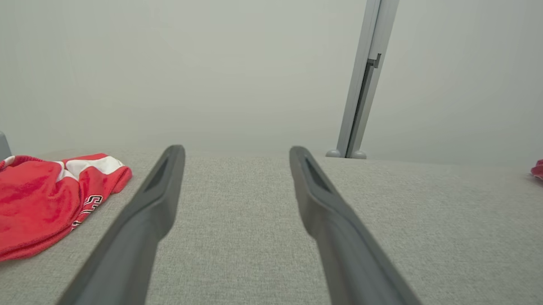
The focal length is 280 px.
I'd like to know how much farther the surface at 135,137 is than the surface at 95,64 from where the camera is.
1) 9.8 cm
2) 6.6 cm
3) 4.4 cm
1

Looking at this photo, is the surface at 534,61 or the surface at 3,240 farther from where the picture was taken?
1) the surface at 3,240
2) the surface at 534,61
2

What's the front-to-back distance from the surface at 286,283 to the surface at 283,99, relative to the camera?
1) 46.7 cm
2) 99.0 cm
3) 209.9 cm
1

